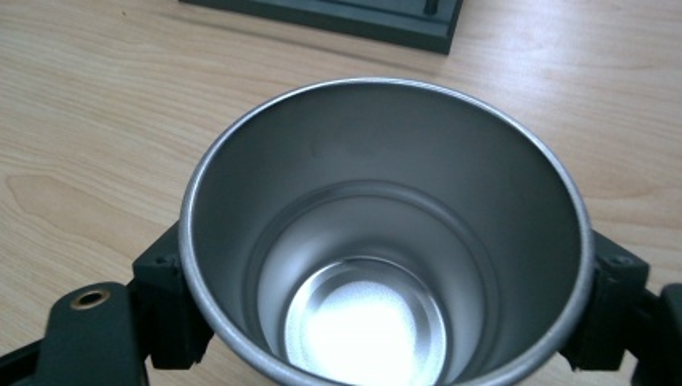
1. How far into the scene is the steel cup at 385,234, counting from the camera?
It's 0.110m away.
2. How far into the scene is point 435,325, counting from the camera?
It's 0.104m away.
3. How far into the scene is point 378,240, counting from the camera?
It's 0.113m away.
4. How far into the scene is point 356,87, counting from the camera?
It's 0.081m away.
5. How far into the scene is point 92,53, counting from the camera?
It's 0.263m away.
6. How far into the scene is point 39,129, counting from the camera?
It's 0.224m away.
